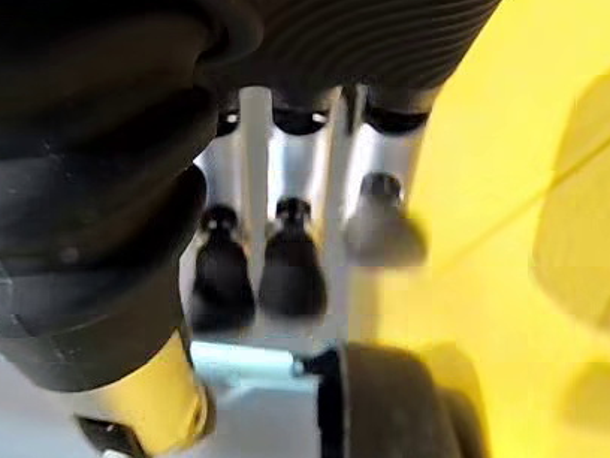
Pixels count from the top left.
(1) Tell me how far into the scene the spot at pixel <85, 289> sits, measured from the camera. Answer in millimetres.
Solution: 61 millimetres
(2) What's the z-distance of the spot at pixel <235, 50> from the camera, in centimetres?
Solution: 6.7 centimetres
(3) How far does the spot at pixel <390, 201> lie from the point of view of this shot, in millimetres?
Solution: 138 millimetres
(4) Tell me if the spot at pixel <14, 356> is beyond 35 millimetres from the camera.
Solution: yes
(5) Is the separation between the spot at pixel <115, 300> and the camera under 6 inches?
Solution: yes
